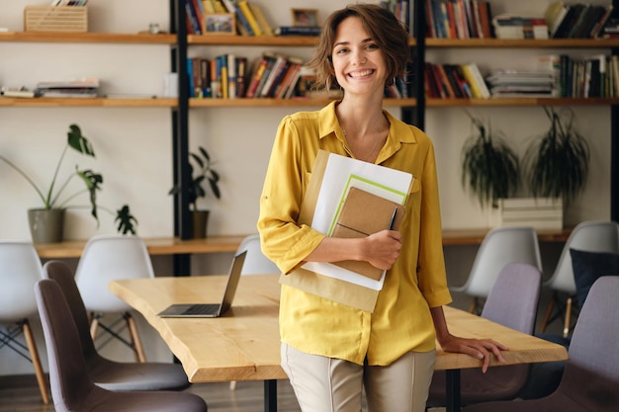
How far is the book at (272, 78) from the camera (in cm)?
552.0
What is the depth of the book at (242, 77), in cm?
548.8
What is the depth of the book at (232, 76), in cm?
547.3
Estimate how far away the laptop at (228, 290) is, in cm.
305.3
